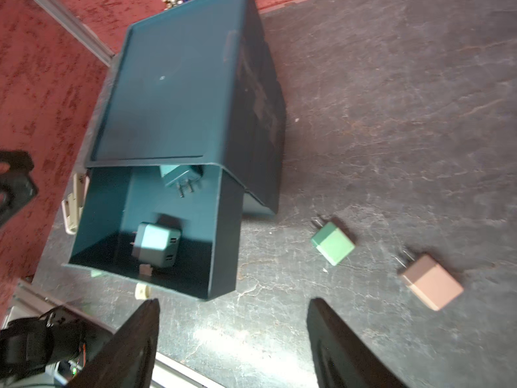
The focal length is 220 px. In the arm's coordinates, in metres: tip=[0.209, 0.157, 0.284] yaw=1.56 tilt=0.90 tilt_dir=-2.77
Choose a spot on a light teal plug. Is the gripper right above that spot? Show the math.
Light teal plug: pixel (331, 242)
Going straight down, the gripper lands at: (308, 286)
Error right in the picture ≈ 0.039 m
Error up in the picture ≈ 0.055 m
Picture right, in the arm's axes = (cos(yaw), sin(yaw)) = (cos(1.56), sin(1.56)) = (0.011, 1.000)
Picture up, in the arm's axes = (-sin(yaw), cos(yaw)) = (-1.000, 0.011)
Move = error right × picture right + error up × picture up = 0.039 × (0.011, 1.000) + 0.055 × (-1.000, 0.011) = (-0.055, 0.040) m
New position = tip + move = (0.209, 0.157) + (-0.055, 0.040) = (0.154, 0.197) m
Distance to move = √((-0.055)² + 0.040²) = 0.068 m
Lined up (within 0.02 m)? 0.068 ≥ 0.02, so no
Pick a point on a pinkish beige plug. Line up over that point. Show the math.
Pinkish beige plug: pixel (425, 276)
Going straight down, the gripper lands at: (308, 286)
Error right in the picture ≈ 0.136 m
Error up in the picture ≈ 0.014 m
Picture right, in the arm's axes = (cos(yaw), sin(yaw)) = (cos(1.56), sin(1.56)) = (0.011, 1.000)
Picture up, in the arm's axes = (-sin(yaw), cos(yaw)) = (-1.000, 0.011)
Move = error right × picture right + error up × picture up = 0.136 × (0.011, 1.000) + 0.014 × (-1.000, 0.011) = (-0.013, 0.136) m
New position = tip + move = (0.209, 0.157) + (-0.013, 0.136) = (0.196, 0.293) m
Distance to move = √((-0.013)² + 0.136²) = 0.137 m
Already lined up (within 0.02 m)? 0.137 ≥ 0.02, so no
